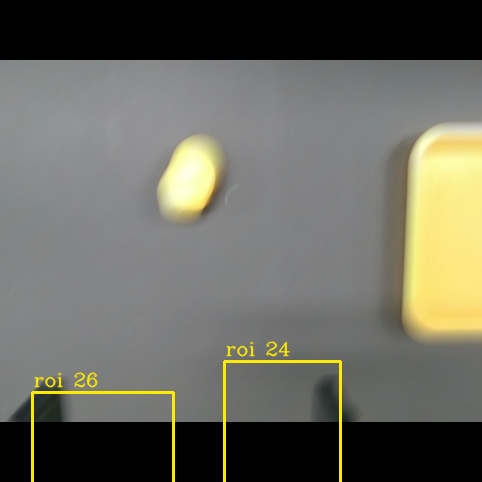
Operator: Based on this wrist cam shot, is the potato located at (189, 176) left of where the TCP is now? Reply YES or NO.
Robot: YES
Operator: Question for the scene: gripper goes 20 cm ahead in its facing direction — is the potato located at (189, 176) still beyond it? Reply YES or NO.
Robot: YES
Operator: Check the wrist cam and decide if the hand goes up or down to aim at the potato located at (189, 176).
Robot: up
